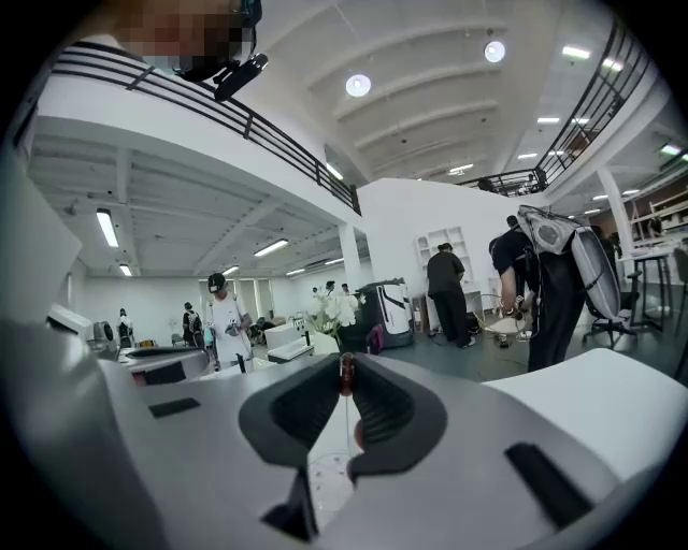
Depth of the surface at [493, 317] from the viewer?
2.503 metres
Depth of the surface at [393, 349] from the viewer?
2.403 metres
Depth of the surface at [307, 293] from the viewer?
7.569 metres
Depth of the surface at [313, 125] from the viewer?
3.210 metres
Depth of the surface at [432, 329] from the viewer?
2.745 metres
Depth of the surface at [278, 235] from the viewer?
3.734 metres
